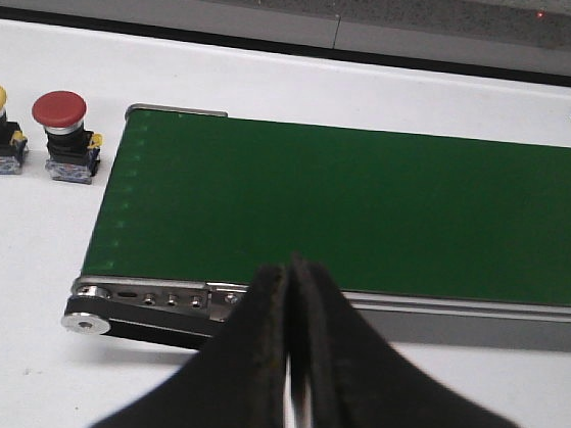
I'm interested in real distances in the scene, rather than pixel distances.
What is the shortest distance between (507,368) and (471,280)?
3.53 inches

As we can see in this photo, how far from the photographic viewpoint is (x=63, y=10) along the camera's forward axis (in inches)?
21.47

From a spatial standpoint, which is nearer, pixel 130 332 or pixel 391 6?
pixel 130 332

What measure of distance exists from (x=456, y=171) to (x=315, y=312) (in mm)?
334

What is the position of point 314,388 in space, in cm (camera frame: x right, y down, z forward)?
(0.4, 2.7, 8.1)

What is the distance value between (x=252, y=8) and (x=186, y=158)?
24.2cm

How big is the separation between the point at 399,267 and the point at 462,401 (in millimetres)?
278

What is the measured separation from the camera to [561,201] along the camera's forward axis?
0.392m

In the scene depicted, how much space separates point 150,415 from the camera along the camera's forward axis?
0.204 ft

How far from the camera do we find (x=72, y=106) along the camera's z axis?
379mm

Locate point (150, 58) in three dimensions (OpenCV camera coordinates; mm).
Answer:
(-146, -168, 536)

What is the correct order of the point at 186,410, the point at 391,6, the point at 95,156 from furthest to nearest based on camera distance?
the point at 391,6
the point at 95,156
the point at 186,410

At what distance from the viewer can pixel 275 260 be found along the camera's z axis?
13.08 inches

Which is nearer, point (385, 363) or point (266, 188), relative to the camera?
point (385, 363)

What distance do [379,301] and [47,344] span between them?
0.739ft

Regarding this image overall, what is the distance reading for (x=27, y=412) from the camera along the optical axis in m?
0.324

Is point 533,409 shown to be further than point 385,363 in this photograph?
Yes

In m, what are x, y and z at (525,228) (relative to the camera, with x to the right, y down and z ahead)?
(0.176, 0.010, 0.371)

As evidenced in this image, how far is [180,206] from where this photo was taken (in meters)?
0.347

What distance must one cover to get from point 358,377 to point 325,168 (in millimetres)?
318

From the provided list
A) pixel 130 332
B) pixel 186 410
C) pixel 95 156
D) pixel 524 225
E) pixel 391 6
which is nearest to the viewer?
pixel 186 410

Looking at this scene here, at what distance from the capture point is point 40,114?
37.0 cm

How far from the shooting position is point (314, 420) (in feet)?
0.264
